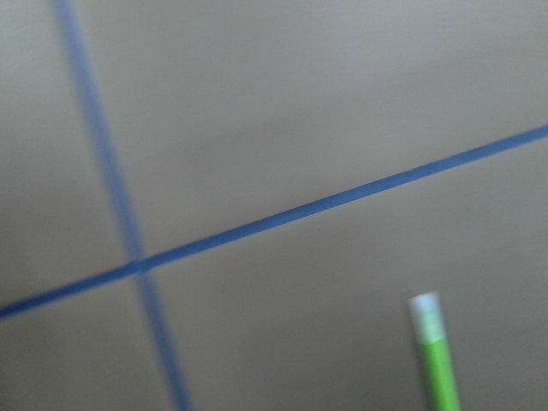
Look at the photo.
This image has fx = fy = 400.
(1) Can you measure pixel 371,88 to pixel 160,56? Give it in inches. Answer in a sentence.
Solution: I'd say 7.0 inches.
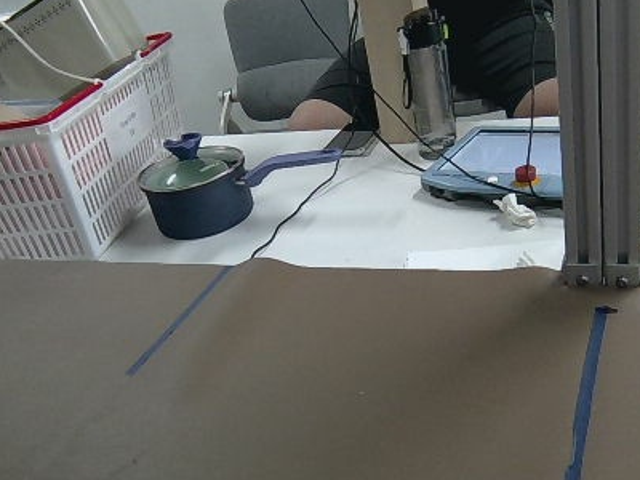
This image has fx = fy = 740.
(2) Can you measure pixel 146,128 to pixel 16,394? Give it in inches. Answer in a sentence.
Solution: I'd say 27.9 inches.
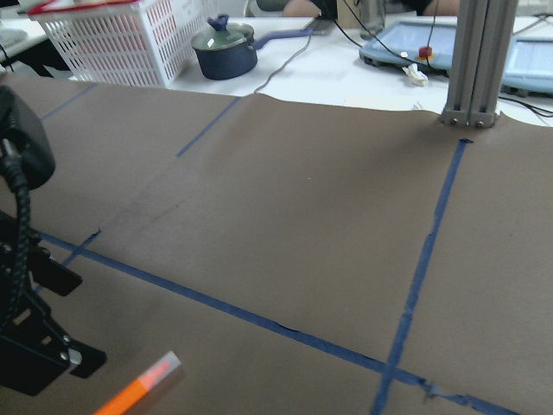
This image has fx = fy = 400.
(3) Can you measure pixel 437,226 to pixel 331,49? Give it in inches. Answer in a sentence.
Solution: I'd say 31.1 inches.
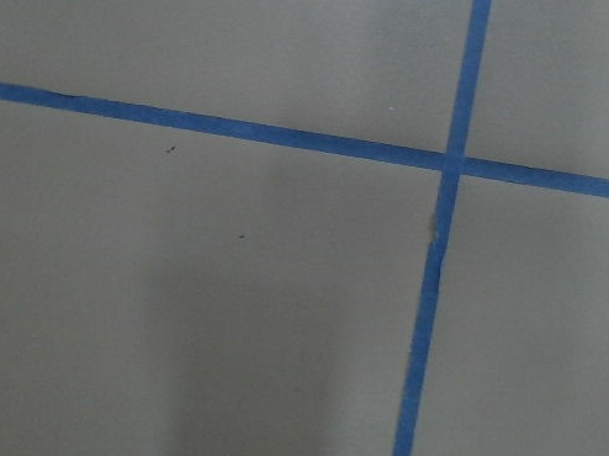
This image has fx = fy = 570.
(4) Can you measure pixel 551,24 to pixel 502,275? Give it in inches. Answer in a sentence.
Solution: I'd say 5.6 inches.
